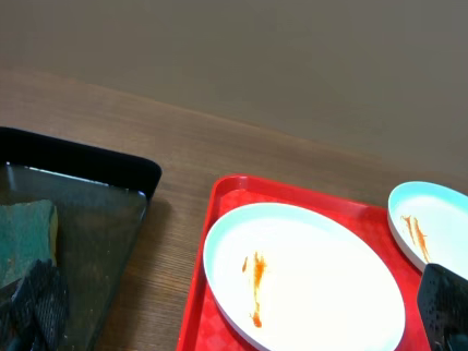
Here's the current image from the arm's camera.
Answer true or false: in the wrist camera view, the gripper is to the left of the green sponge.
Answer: False.
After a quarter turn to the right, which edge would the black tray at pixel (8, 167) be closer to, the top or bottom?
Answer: Top.
